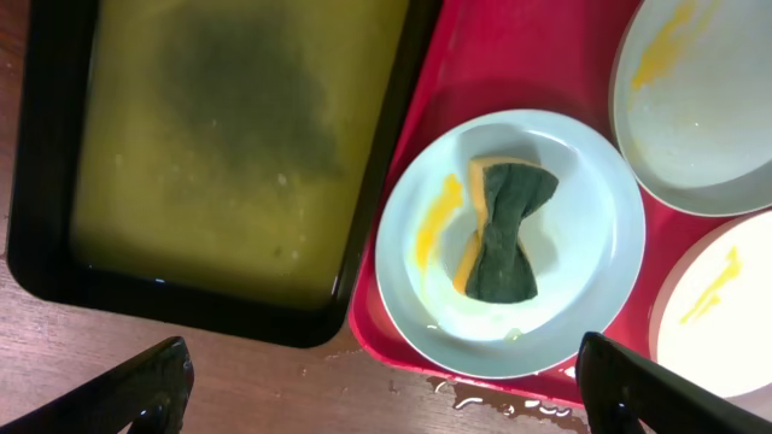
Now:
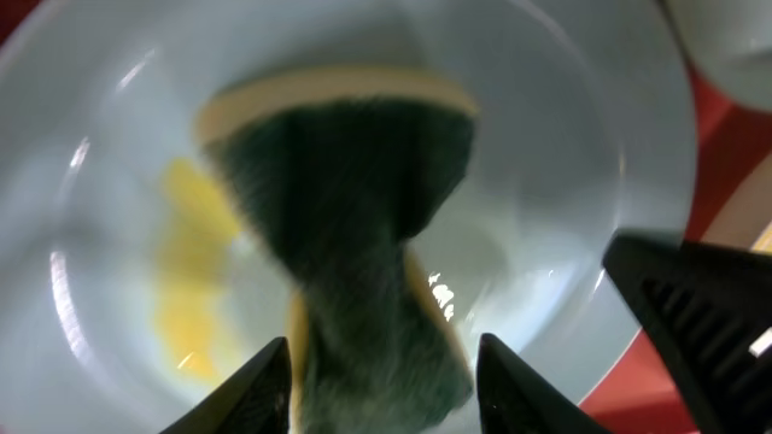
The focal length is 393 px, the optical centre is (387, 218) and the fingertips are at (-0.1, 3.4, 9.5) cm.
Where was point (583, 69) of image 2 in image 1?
[597, 179]
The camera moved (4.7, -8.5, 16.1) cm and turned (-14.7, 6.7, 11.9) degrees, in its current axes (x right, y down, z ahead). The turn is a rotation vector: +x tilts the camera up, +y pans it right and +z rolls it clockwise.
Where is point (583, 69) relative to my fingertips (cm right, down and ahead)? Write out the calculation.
Same point in image 1: (597, 179)
Lens distortion: too large to triangulate
Estimated depth ≈ 11.1 cm
Right of the camera = (x - centre x) * depth / focal length = (583 - 387) * 11.1 / 393 = 5.5 cm
Down from the camera = (y - centre y) * depth / focal length = (69 - 218) * 11.1 / 393 = -4.2 cm
Offset = (right, down, depth) - fingertips = (5.5, -4.2, 11.1) - (-0.1, 3.4, 9.5) = (5.6, -7.6, 1.6) cm
Would closing now pinch that exact spot? no
